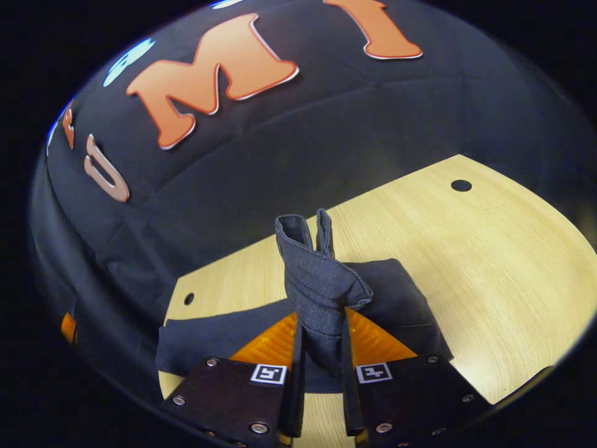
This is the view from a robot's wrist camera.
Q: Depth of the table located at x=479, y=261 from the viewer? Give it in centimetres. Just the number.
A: 21.0
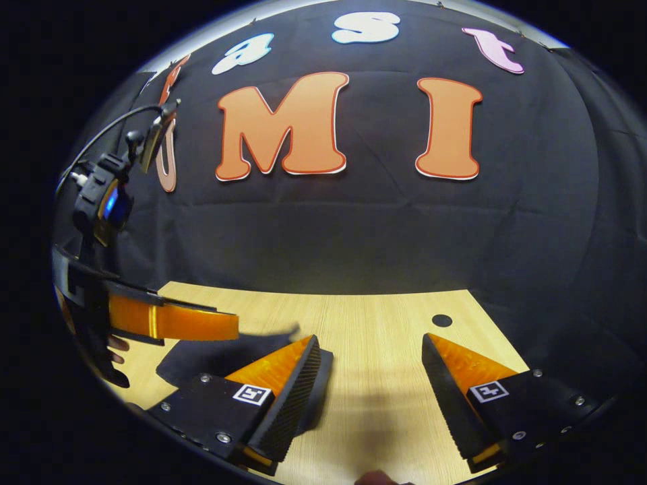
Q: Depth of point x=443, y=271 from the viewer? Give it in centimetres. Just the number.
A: 53.4
